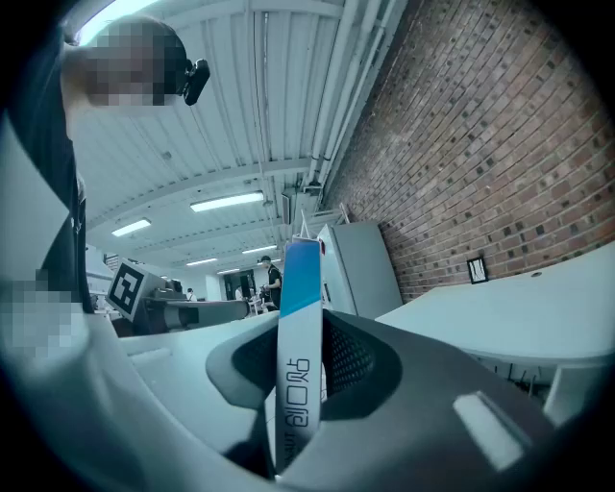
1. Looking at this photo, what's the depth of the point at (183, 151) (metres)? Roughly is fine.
roughly 1.42m
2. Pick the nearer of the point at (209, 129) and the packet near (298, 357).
the packet near (298, 357)
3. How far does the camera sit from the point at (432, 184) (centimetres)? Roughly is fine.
roughly 78cm
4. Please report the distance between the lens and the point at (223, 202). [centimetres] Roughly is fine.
roughly 208cm
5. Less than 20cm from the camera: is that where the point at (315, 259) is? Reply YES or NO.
YES
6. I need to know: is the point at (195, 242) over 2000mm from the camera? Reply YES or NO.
YES
